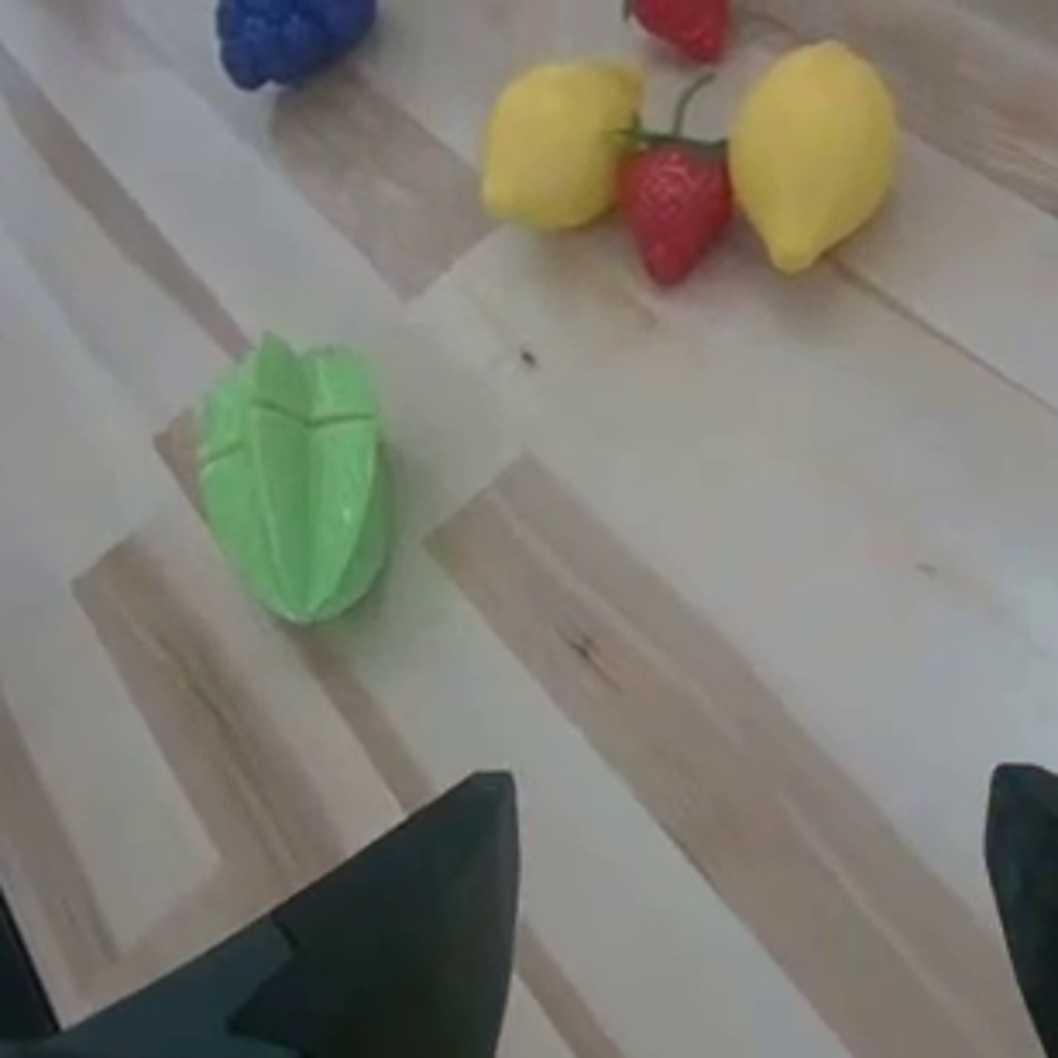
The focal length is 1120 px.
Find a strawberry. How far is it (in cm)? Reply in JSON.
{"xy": [674, 204], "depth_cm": 29.4}
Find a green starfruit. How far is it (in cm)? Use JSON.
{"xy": [293, 475], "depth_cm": 27.8}
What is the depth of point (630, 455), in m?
0.293
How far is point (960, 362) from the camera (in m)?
0.277
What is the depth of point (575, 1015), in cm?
23.6
